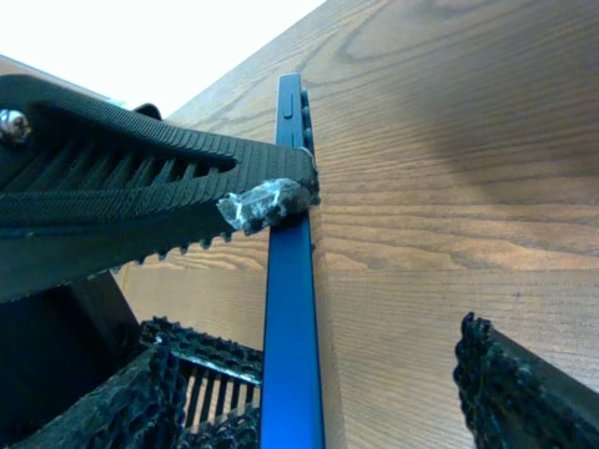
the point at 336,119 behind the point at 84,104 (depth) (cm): 35.4
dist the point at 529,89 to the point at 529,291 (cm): 13.9
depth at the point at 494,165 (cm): 28.2
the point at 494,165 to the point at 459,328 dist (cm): 11.7
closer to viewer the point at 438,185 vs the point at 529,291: point at 529,291
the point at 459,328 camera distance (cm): 27.4
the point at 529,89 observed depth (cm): 27.5
